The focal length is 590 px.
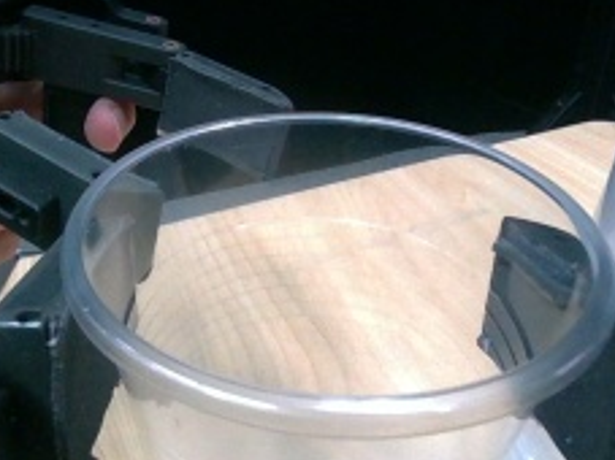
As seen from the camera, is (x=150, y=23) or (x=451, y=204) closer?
(x=451, y=204)

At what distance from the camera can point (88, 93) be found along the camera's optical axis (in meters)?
0.180

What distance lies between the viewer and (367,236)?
98 millimetres

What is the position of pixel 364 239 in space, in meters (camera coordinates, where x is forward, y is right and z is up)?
(0.098, 0.009, -0.002)

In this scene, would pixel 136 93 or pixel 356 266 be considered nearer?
pixel 356 266

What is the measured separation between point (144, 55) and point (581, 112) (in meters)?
1.373

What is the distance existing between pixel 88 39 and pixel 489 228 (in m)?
0.132

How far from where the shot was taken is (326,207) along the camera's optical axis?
0.096 m

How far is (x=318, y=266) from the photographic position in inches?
3.89

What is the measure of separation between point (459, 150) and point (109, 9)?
138mm

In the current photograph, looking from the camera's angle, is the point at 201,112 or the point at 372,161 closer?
the point at 372,161

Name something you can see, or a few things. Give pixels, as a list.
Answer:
- single clear plastic cup [331,355]

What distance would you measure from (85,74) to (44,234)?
0.079 metres

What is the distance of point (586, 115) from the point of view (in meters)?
1.361

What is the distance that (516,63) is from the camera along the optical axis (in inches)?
48.91

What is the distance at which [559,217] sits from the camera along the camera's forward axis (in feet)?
0.258

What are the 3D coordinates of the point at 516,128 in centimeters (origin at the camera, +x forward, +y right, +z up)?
(134.5, 45.6, 22.4)

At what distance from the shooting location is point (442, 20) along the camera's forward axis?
109.8 centimetres
